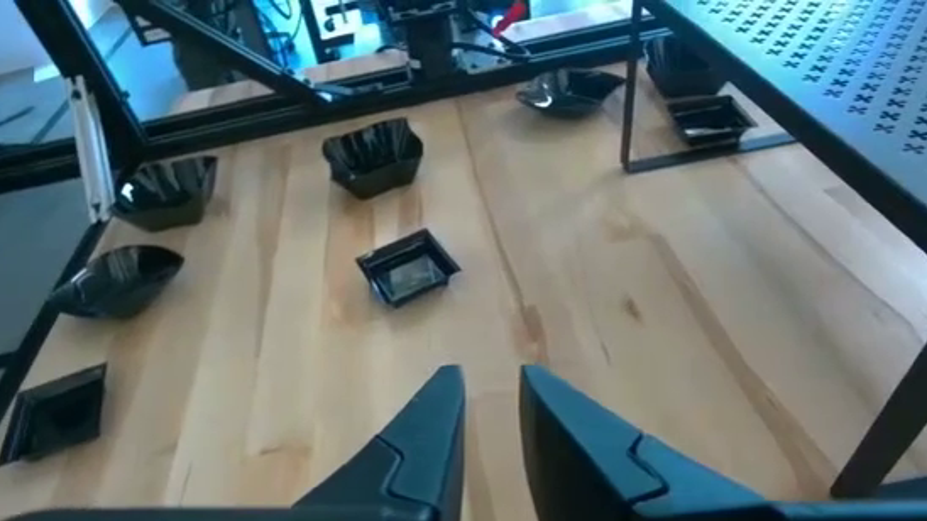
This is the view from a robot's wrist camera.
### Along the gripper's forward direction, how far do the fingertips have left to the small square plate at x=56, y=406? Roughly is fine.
23 cm

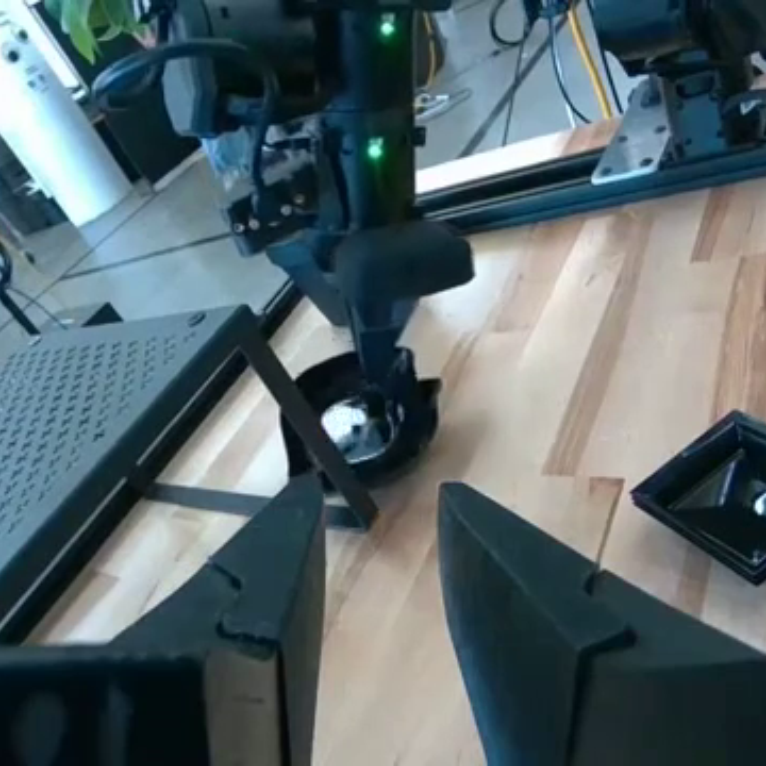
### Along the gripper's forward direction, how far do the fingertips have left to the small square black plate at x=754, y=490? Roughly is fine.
15 cm

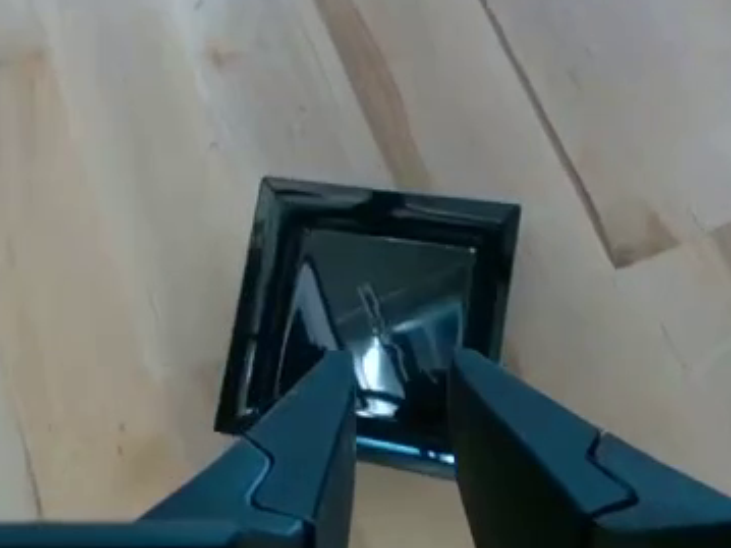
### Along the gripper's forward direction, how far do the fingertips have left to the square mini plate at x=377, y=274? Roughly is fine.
6 cm

